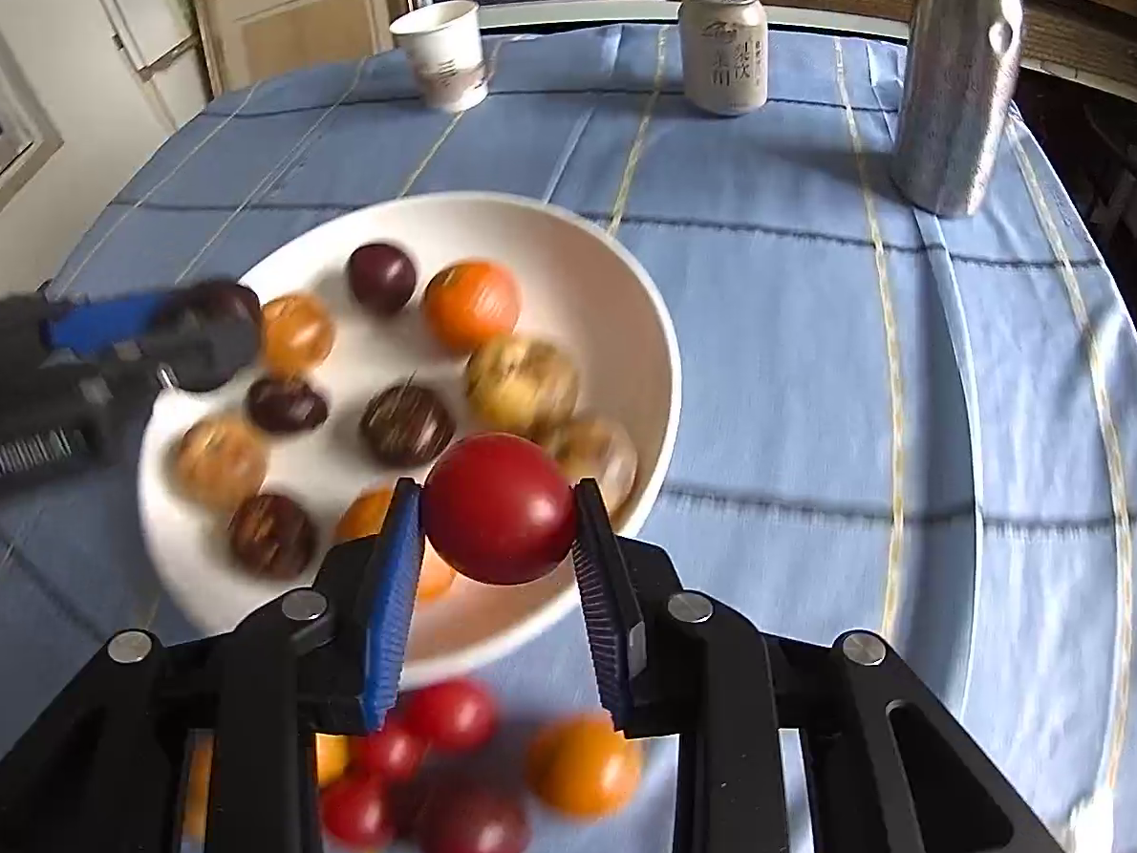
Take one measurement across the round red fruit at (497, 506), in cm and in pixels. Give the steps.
Real size ≈ 3.1 cm
Edges: (497, 434), (497, 584)
Size in the image = 584 - 434 = 150 px
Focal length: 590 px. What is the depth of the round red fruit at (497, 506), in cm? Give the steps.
Depth = focal length * real size / size in the image = 590 * 3.1 / 150 = 12.2 cm
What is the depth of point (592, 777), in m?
0.139
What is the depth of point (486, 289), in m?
0.260
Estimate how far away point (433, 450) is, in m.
0.235
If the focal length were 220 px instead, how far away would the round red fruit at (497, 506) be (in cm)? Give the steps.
Depth = focal length * real size / size in the image = 220 * 3.1 / 150 = 4.5 cm
